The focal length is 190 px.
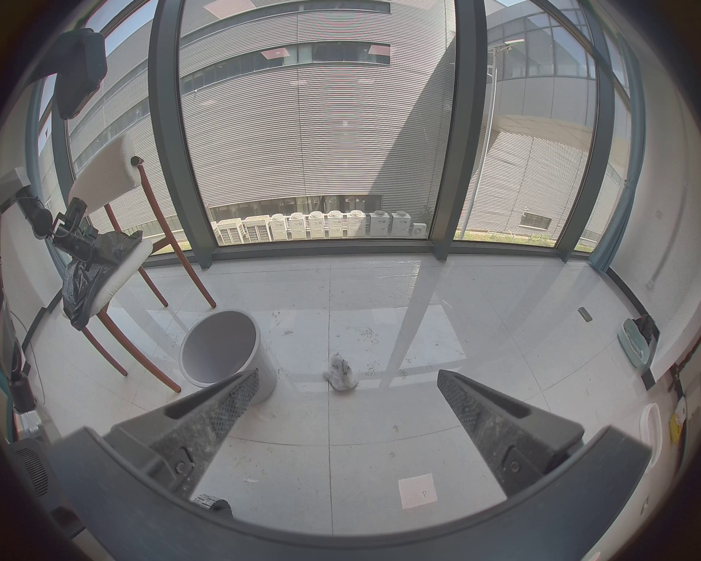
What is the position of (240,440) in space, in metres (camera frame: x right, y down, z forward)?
(-0.319, 0.469, 0.396)

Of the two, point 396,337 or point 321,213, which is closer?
point 396,337

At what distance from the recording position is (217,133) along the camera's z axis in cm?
67.1

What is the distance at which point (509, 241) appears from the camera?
3.952 ft

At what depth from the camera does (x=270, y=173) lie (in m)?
0.85

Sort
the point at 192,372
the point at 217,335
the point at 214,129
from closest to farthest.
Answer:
the point at 192,372 → the point at 217,335 → the point at 214,129

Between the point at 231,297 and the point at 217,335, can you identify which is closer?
the point at 217,335

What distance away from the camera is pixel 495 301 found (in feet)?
2.71

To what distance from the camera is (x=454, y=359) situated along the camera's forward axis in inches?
24.01

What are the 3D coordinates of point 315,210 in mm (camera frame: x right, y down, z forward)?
(-194, -392, 1009)

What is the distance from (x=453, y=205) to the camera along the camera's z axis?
0.87 m

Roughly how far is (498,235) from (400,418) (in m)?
1.42

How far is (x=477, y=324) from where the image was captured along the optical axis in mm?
721

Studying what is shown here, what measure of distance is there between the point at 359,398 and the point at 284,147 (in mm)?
1107

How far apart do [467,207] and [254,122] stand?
1.28 m

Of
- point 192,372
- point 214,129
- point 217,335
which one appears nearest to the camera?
point 192,372

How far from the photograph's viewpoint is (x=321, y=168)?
2.856 ft

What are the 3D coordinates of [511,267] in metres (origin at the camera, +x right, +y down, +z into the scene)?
(1.132, -0.088, 1.060)

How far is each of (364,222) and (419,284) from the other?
478mm

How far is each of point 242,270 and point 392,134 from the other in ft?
3.56

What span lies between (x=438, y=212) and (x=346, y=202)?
1.795 feet

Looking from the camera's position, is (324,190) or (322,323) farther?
(324,190)

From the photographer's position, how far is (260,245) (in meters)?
1.08
